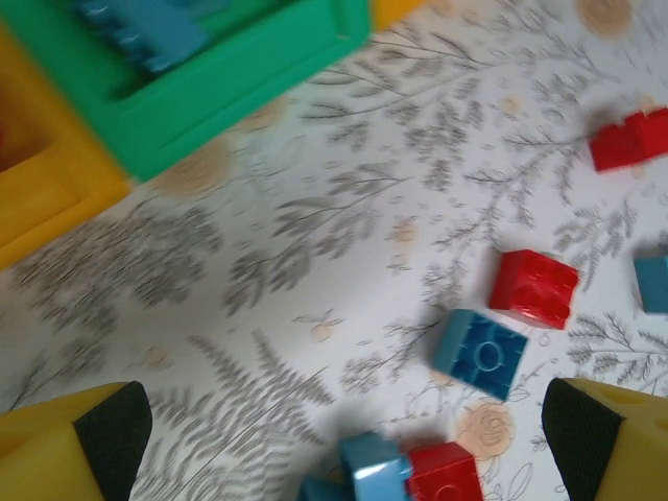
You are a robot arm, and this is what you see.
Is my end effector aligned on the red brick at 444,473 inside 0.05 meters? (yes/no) No
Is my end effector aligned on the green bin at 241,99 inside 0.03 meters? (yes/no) No
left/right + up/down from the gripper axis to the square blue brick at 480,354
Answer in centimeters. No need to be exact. right: 6 / down: 5
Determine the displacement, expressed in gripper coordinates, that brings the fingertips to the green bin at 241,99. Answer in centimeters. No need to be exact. left: 4 / up: 6 / forward: 10
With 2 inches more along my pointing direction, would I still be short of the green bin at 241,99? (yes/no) Yes
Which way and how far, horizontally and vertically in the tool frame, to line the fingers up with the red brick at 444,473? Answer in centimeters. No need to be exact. right: 4 / down: 9
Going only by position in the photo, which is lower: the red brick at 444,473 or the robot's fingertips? The red brick at 444,473
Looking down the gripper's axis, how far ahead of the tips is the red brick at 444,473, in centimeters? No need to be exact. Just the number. 5
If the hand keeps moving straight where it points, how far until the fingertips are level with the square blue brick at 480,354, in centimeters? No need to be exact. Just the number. 8
